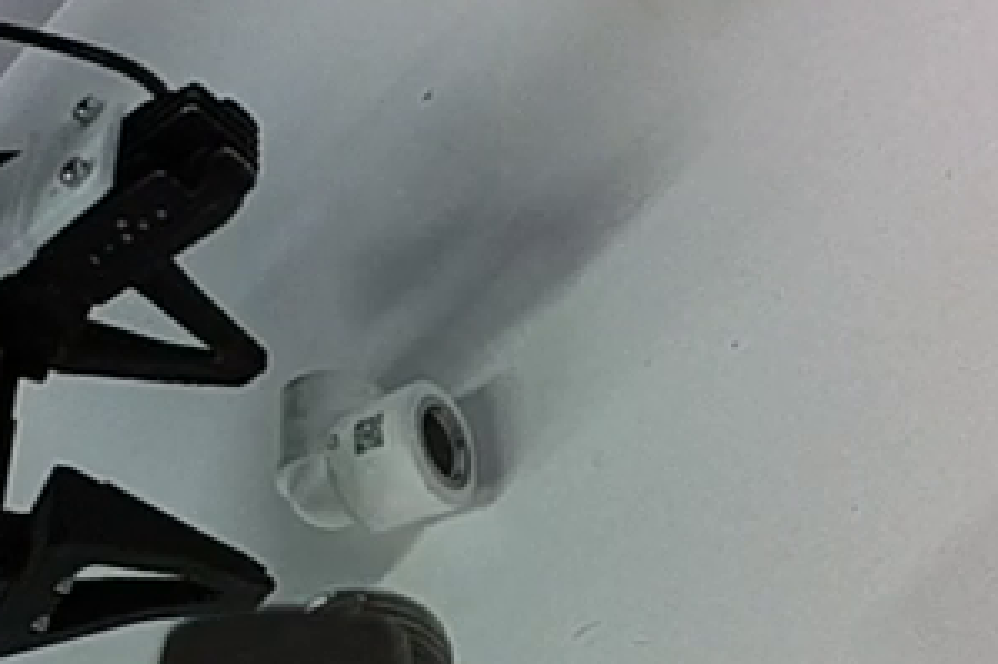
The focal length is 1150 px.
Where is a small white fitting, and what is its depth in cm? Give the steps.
Position in the image: (375, 458)
Edge pixels: (282, 452), (475, 452)
Apparent span = 475 - 282 = 193 px
Physical span ≈ 5.6 cm
Distance from the camera = focal length · physical span / apparent span = 1150 · 5.6 / 193 = 33.4 cm
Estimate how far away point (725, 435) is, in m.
0.292
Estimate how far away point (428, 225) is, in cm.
38.9
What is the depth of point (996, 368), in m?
0.251
